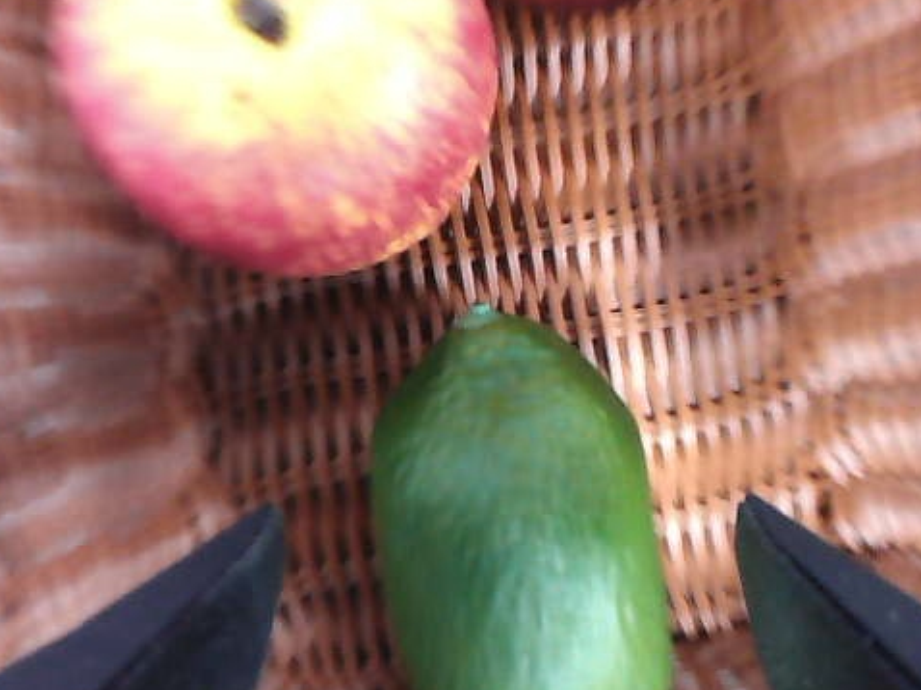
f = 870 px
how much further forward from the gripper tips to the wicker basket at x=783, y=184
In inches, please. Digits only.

3.5

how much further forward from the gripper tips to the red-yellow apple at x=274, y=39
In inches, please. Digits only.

1.1

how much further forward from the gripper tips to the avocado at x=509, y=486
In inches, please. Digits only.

0.6

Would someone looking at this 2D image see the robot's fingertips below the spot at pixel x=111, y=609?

no

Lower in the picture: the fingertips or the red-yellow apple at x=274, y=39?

the fingertips

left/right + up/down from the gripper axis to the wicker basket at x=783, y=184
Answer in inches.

2.3 right and 1.2 up

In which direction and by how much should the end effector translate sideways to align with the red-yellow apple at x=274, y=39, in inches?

1.4 left

